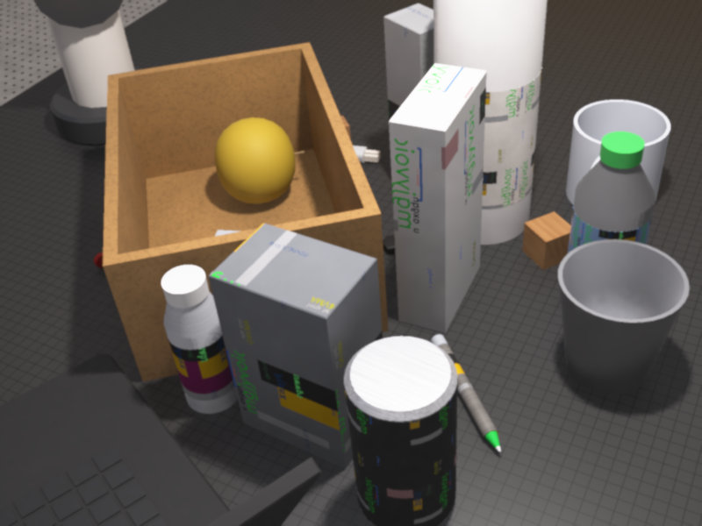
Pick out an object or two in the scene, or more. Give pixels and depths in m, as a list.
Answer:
- can (403, 430): 0.465 m
- box (438, 193): 0.587 m

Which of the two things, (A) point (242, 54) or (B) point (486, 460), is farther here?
(A) point (242, 54)

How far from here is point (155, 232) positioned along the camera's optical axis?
2.634 ft

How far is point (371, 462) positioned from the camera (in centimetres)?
49.4

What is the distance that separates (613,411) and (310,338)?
0.795 ft

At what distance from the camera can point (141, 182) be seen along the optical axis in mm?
828

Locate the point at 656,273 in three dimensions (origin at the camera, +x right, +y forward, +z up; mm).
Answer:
(223, 606, -7)

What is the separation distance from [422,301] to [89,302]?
0.298m

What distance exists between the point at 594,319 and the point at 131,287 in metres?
0.324

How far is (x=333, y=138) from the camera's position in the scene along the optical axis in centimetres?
71.2

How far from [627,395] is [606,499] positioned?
94mm

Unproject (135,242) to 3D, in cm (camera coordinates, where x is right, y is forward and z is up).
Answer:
(-18.0, 69.7, 1.7)

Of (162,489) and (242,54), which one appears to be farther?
(242,54)

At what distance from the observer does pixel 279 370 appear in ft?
1.795

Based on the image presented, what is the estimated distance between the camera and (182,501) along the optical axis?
55.6cm

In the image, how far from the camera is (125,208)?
2.210 feet

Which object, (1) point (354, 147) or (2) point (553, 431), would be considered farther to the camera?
(1) point (354, 147)

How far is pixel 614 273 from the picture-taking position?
2.053ft
